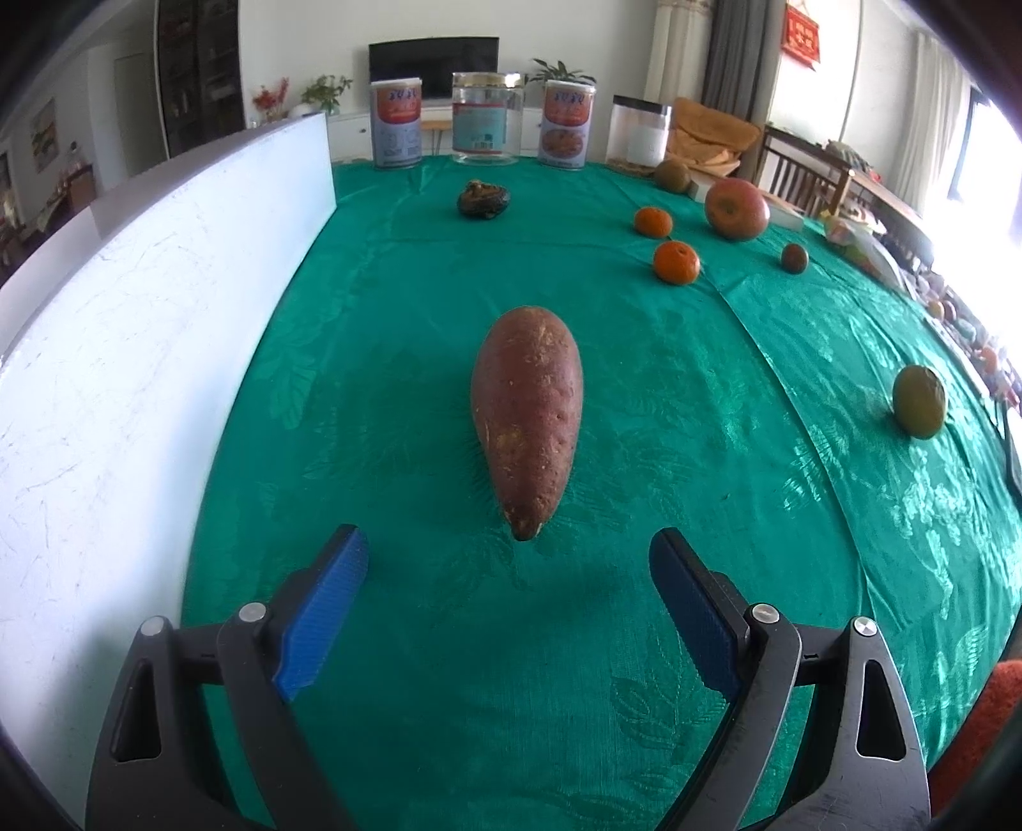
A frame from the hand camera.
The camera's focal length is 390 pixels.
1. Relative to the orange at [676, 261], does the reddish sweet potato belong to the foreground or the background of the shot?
the foreground
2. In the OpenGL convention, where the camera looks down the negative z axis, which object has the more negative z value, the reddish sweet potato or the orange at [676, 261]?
the orange
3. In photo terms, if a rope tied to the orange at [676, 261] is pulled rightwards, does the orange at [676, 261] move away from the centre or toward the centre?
away from the centre
